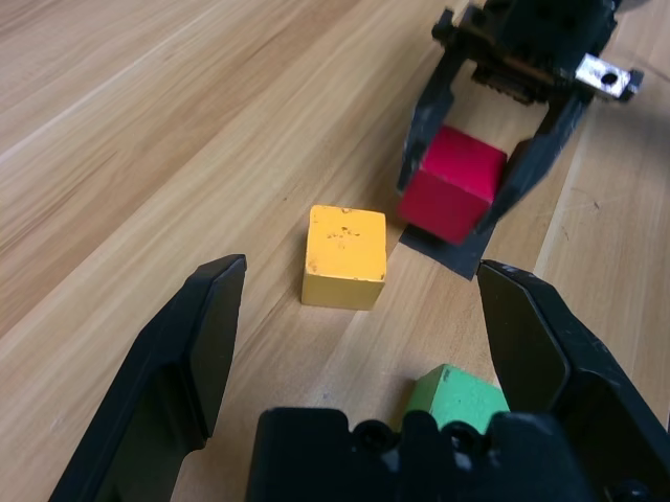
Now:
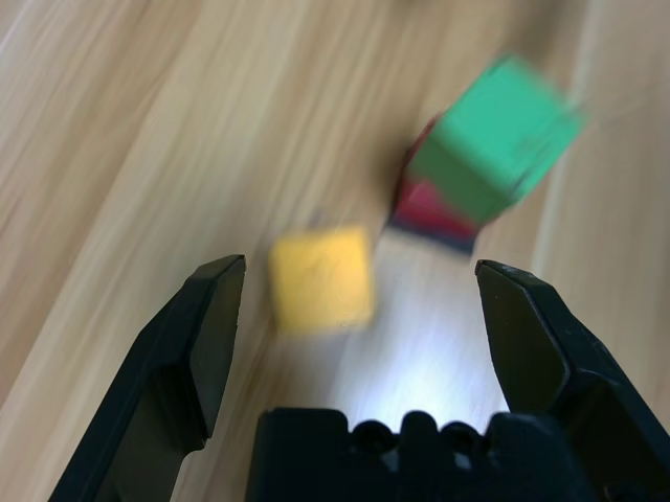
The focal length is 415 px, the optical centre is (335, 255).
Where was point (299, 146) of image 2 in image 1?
[343, 168]
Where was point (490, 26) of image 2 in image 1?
[507, 124]
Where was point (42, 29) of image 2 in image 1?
[175, 57]
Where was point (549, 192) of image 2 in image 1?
[543, 246]
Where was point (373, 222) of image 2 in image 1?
[391, 234]
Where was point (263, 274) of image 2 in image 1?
[291, 250]
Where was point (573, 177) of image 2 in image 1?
[564, 239]
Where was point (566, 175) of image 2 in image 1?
[559, 237]
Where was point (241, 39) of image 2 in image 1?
[316, 92]
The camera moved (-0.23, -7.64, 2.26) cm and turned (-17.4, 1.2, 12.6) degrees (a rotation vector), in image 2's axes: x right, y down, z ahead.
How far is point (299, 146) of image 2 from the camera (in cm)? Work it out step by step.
In image 1: (343, 168)
Lens distortion: small
Without the rotation = (343, 168) rotated by (17.4, -1.2, -12.6) degrees = (298, 25)
Disparity in y = 25 - 146 = -121 px
Pixels from centre = 25 - 255 = -230 px
Depth = (focal length × move down - pixels from centre × move ahead) / disparity = (415 × (-7.64) - (-230) × 2.26) / (-121) = (-3170.6 - (-519.8)) / (-121) = -2650.8 / (-121) = 21.9 cm
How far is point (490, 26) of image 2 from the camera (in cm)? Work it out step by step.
In image 1: (507, 124)
Lens distortion: small
Without the rotation = (507, 124) rotated by (17.4, -1.2, -12.6) degrees = (473, -74)
Disparity in y = -74 - 26 = -100 px
Pixels from centre = -74 - 255 = -329 px
Depth = (focal length × move down - pixels from centre × move ahead) / disparity = (415 × (-7.64) - (-329) × 2.26) / (-100) = (-3170.6 - (-743.54)) / (-100) = -2427.06 / (-100) = 24.3 cm
